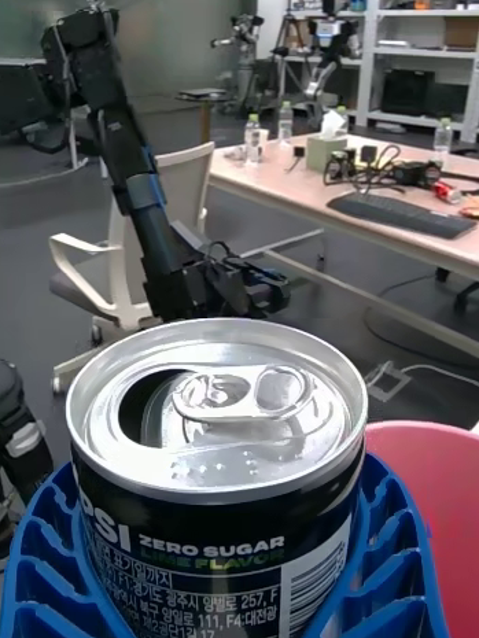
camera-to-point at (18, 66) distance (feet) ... 1.2
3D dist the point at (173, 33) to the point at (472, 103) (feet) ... 13.2
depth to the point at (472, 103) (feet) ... 20.0
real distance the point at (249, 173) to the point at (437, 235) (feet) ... 2.8
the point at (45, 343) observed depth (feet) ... 7.8
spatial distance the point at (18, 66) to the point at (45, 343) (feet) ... 7.0
